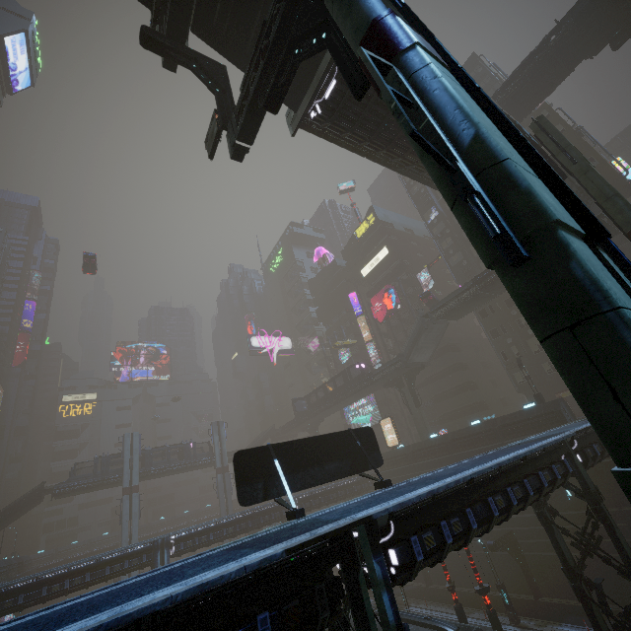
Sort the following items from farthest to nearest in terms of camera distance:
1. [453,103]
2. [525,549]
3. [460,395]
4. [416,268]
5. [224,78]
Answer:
[416,268], [460,395], [525,549], [224,78], [453,103]

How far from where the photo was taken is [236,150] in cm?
1223

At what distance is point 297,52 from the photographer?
8969 millimetres

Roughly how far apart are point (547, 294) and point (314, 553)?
722cm

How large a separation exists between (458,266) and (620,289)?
4627 cm

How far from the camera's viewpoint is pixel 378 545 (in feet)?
26.6

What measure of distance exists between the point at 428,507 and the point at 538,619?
26.4 meters

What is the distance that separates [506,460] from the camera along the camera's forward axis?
444 inches

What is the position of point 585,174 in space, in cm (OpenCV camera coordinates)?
(1309, -687, 1531)

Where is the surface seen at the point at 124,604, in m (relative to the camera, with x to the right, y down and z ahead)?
(-3.32, 5.04, 5.50)

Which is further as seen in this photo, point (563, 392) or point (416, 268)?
point (416, 268)

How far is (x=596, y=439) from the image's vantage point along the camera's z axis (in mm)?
18609

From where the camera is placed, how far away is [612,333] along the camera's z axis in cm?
253

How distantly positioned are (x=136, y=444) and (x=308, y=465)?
49.0m

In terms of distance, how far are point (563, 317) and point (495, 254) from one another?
34.2 inches

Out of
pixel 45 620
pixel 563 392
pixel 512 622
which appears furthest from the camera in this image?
pixel 563 392

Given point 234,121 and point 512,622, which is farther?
point 512,622

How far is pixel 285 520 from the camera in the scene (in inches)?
1446

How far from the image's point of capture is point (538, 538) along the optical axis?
2712 cm

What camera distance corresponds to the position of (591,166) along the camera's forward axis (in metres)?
15.2

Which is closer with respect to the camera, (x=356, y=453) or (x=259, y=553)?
(x=259, y=553)

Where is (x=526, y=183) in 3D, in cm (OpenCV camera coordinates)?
(212, -132, 317)

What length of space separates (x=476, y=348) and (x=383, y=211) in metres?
31.4
